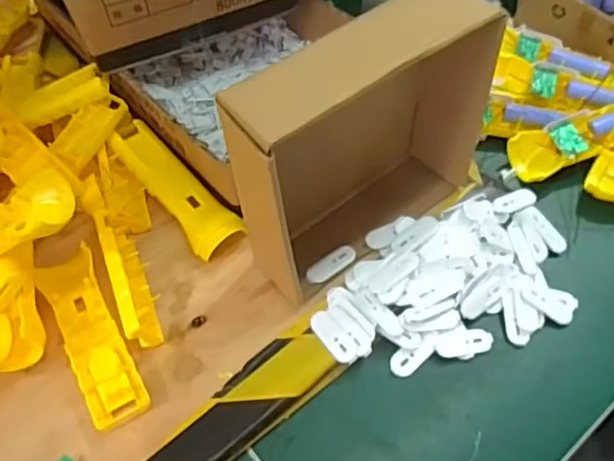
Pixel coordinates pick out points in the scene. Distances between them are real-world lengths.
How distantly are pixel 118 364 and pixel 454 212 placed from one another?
12.36 inches

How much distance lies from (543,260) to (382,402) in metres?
0.194

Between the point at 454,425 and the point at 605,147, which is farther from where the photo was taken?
the point at 605,147

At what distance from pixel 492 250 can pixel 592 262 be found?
0.092m

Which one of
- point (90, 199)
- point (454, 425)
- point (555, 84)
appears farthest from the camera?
point (555, 84)

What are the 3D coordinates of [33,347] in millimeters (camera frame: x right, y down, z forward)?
(-215, 92, 463)

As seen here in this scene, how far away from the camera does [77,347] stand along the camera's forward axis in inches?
18.60

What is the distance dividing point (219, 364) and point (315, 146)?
0.195 meters

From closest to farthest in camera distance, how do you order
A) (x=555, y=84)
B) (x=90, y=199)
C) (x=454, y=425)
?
1. (x=454, y=425)
2. (x=90, y=199)
3. (x=555, y=84)

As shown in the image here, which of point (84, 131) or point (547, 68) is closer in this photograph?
point (84, 131)

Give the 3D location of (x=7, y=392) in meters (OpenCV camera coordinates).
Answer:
(-0.240, 0.130, 0.473)

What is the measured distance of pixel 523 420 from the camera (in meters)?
0.457

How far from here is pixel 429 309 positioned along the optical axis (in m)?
0.492

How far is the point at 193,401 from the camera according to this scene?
45.6 cm

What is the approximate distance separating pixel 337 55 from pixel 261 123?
77 millimetres

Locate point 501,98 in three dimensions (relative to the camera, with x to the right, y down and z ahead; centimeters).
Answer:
(20.0, -13.5, 60.2)

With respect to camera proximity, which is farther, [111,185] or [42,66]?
[42,66]

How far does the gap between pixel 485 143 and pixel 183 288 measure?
0.337m

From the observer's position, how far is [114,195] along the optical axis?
1.762 ft

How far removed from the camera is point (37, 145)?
21.05 inches

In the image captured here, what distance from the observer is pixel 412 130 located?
0.564 meters

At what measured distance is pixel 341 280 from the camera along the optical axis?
0.507 metres

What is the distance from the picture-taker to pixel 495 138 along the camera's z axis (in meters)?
0.603
